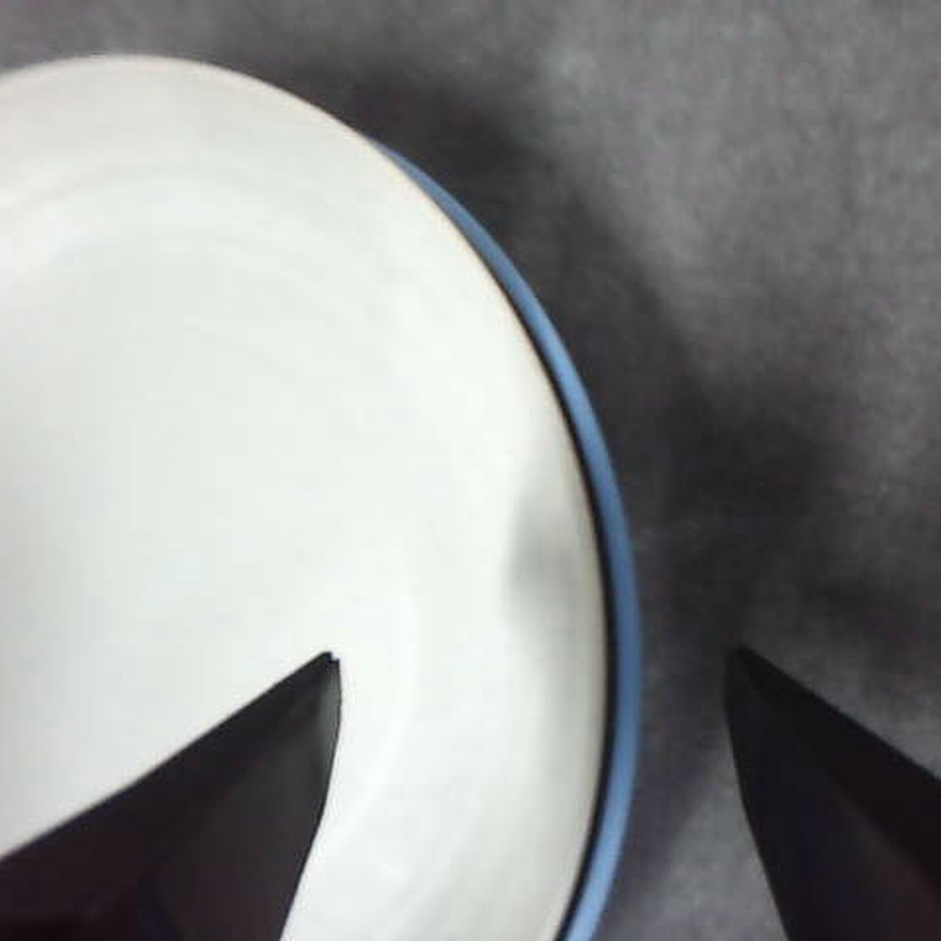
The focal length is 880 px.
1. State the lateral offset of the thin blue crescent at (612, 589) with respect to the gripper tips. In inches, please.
right: 0.4 in
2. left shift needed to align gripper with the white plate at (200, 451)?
yep
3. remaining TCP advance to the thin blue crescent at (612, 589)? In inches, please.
~0.4 in
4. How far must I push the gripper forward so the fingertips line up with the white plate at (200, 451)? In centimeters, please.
~6.4 cm
